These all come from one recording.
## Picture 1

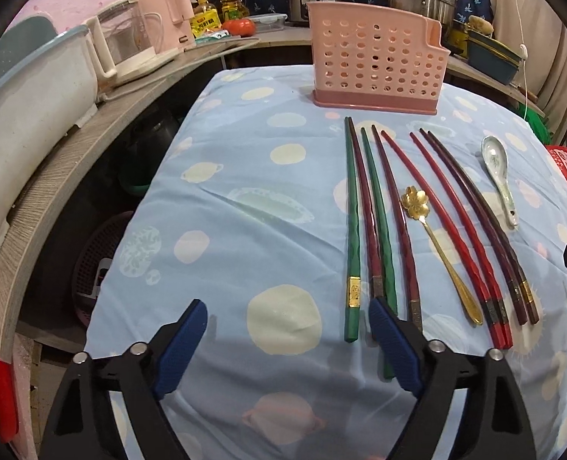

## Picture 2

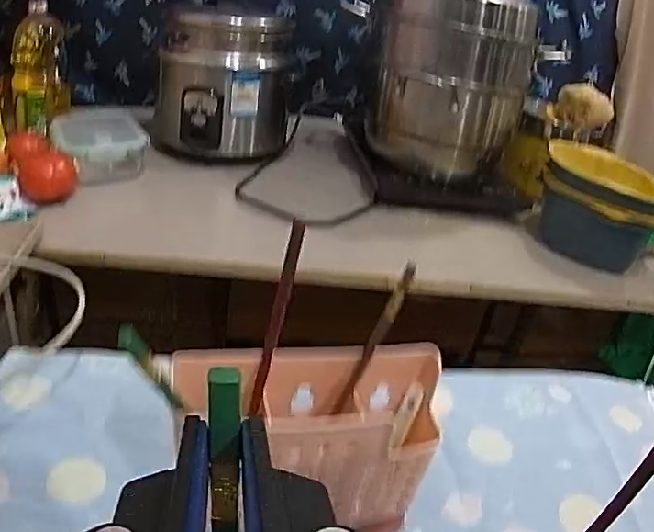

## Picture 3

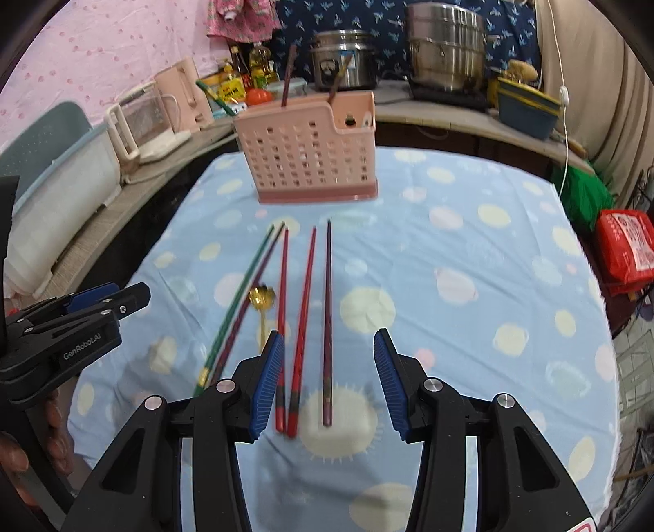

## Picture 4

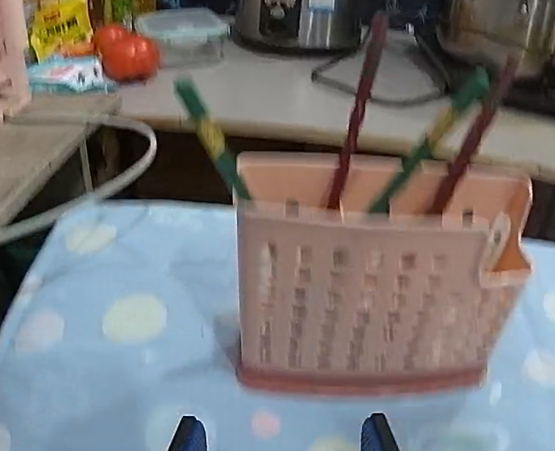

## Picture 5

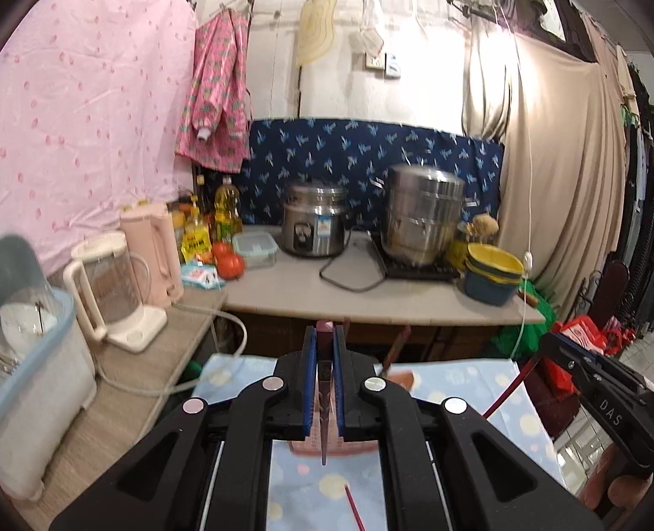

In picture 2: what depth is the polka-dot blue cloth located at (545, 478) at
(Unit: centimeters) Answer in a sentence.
The distance from the camera to the polka-dot blue cloth located at (545, 478) is 48.6 cm.
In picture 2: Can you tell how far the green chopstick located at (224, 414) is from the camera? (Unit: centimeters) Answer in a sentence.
The green chopstick located at (224, 414) sits 11.1 cm from the camera.
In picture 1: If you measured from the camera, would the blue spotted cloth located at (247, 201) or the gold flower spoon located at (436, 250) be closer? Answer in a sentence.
Depth-wise, of the blue spotted cloth located at (247, 201) and the gold flower spoon located at (436, 250), the nearer is the gold flower spoon.
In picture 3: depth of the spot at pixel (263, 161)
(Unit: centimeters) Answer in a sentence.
The camera depth at the spot at pixel (263, 161) is 31.9 cm.
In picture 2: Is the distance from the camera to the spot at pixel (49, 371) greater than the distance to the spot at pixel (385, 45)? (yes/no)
No.
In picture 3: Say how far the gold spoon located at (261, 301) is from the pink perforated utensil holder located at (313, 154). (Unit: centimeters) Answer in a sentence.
A string stretched from the gold spoon located at (261, 301) to the pink perforated utensil holder located at (313, 154) would measure 19.4 cm.
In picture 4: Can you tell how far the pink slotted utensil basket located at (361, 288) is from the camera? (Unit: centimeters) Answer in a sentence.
The camera is separated from the pink slotted utensil basket located at (361, 288) by 27.3 cm.
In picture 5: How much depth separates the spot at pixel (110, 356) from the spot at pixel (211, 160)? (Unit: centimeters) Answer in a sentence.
Measured from the camera, the spot at pixel (211, 160) sits behind the spot at pixel (110, 356) by 58.7 cm.
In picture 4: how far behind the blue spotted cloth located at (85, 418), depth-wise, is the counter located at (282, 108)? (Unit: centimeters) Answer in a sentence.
The offset in depth of the counter located at (282, 108) relative to the blue spotted cloth located at (85, 418) is 36.5 cm.
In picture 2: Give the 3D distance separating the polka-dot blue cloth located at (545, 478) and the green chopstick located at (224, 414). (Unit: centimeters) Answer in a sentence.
The distance separating the polka-dot blue cloth located at (545, 478) and the green chopstick located at (224, 414) is roughly 47.3 cm.
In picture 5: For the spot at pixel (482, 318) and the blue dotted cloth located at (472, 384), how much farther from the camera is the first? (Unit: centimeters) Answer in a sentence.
The depth of the spot at pixel (482, 318) minus the depth of the blue dotted cloth located at (472, 384) comes out to 19.8 cm.
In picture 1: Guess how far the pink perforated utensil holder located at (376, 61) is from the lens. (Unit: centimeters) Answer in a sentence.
The camera is separated from the pink perforated utensil holder located at (376, 61) by 20.7 cm.
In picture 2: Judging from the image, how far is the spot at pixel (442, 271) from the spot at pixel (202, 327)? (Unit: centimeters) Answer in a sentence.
The direct distance between the spot at pixel (442, 271) and the spot at pixel (202, 327) works out to 37.7 cm.
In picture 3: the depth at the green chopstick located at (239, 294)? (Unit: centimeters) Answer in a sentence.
Seen from the camera, the green chopstick located at (239, 294) lies at a depth of 26.7 cm.
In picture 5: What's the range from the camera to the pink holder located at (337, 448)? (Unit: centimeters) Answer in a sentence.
The pink holder located at (337, 448) has a depth from the camera of 33.5 cm.
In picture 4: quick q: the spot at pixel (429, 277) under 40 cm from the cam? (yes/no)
Yes.
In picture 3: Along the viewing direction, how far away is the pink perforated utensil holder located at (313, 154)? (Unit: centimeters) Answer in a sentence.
The camera depth at the pink perforated utensil holder located at (313, 154) is 29.9 cm.
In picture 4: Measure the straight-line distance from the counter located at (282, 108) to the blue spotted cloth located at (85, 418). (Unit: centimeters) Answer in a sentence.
The distance from the counter located at (282, 108) to the blue spotted cloth located at (85, 418) is 48.3 cm.
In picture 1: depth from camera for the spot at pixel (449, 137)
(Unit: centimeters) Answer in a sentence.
Along the camera's viewing axis, the spot at pixel (449, 137) is 21.9 cm out.
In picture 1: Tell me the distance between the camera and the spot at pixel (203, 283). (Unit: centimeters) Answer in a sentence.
Along the camera's viewing axis, the spot at pixel (203, 283) is 15.0 cm out.
